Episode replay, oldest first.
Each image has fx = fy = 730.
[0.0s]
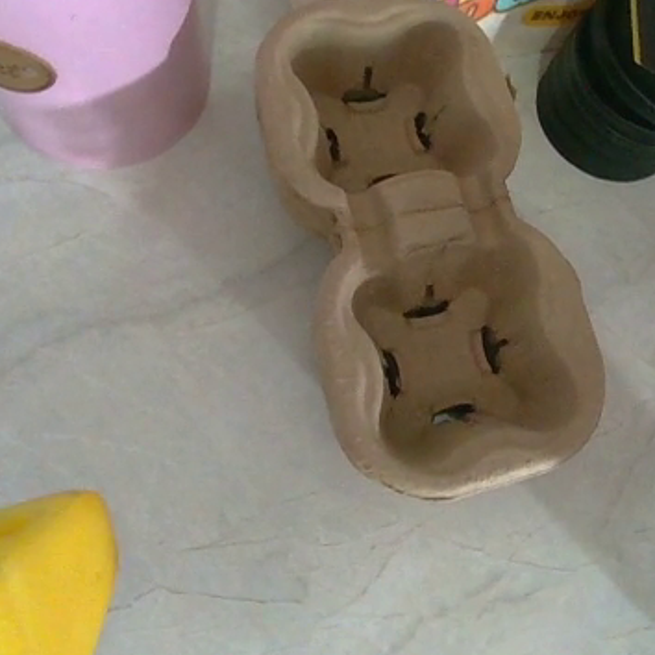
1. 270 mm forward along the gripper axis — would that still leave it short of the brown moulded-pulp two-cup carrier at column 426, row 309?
No
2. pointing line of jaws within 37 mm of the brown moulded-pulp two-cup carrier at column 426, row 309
No
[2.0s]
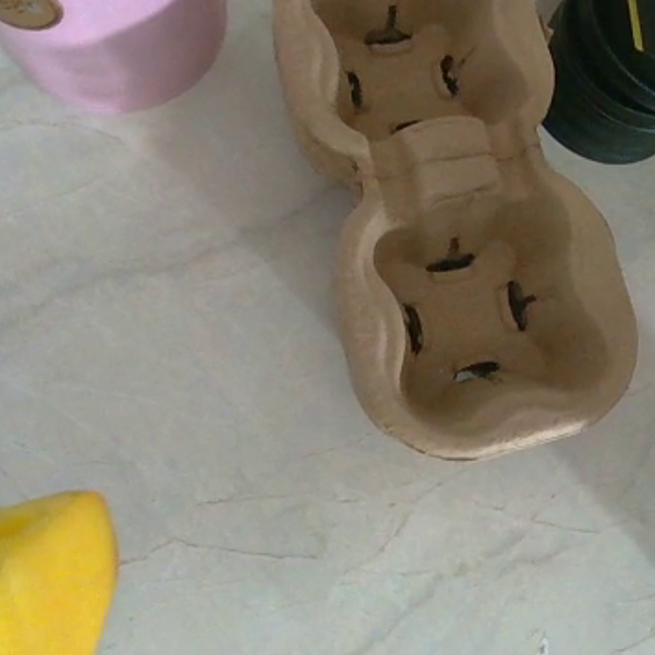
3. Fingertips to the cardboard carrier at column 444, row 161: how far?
199 mm
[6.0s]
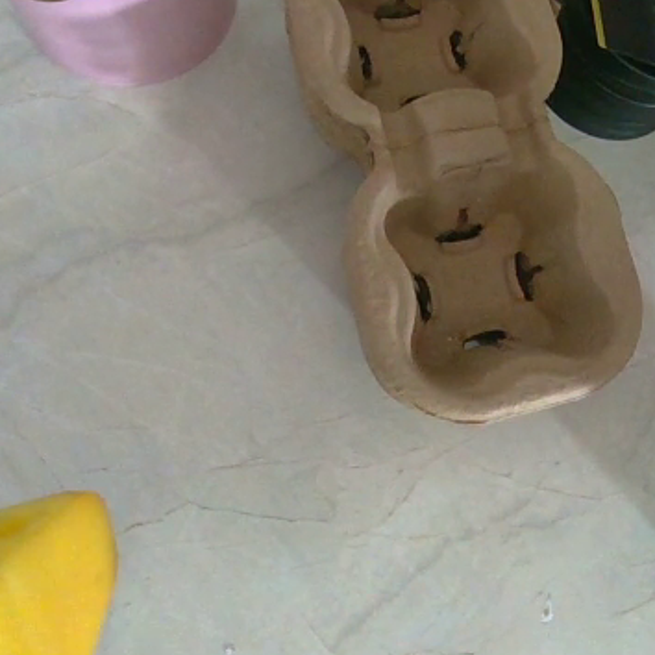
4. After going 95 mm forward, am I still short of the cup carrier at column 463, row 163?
Yes
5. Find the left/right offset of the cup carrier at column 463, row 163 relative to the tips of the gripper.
Right by 19 mm
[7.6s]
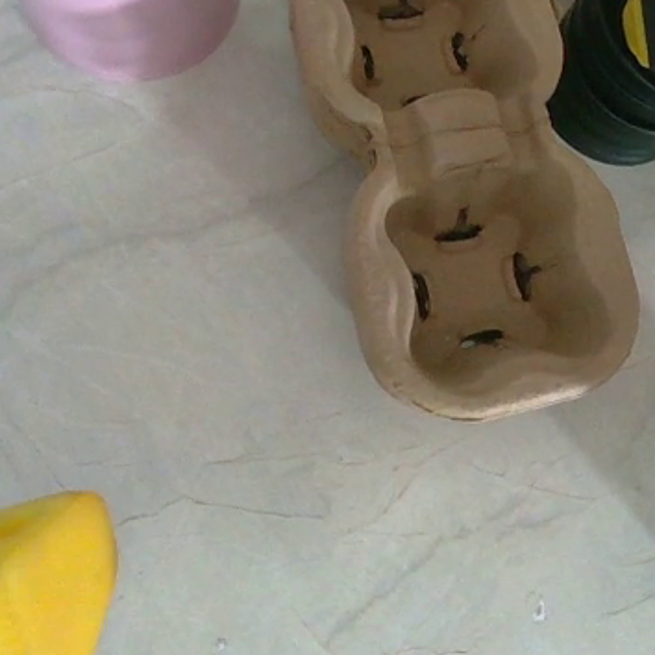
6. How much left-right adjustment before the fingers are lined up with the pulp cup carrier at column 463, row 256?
Right by 21 mm
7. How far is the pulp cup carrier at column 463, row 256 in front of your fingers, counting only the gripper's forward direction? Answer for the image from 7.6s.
218 mm
